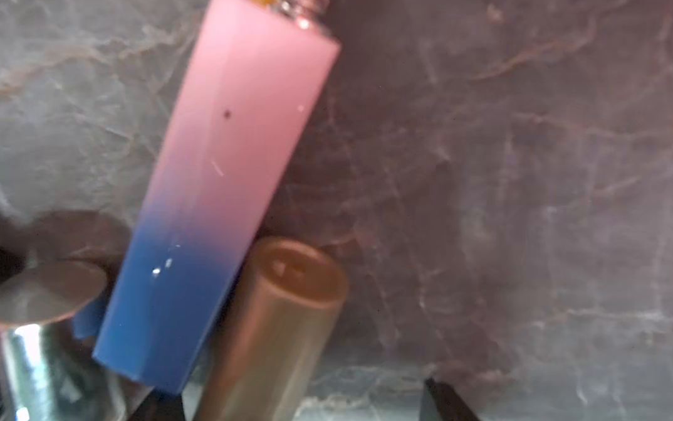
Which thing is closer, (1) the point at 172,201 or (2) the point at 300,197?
(1) the point at 172,201

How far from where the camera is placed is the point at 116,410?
96 mm

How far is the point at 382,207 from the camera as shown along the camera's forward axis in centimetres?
9.0

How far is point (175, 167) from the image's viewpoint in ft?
0.219

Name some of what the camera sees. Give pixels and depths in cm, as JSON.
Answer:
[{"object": "gold lipstick", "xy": [276, 325], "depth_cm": 7.9}]

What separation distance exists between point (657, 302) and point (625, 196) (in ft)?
0.080

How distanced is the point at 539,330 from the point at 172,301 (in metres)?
0.079

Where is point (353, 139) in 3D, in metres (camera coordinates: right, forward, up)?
(0.003, 0.085, 0.014)

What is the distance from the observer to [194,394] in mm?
102

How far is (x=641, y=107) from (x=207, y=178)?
0.080 metres

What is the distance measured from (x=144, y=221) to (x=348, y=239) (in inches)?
1.66

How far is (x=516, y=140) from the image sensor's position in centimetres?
8.4

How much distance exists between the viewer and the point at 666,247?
0.303ft

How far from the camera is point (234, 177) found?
67mm

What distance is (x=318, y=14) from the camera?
0.064 meters

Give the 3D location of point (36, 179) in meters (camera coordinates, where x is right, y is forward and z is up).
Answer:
(-0.068, 0.088, 0.007)

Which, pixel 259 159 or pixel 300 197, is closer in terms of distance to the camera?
pixel 259 159
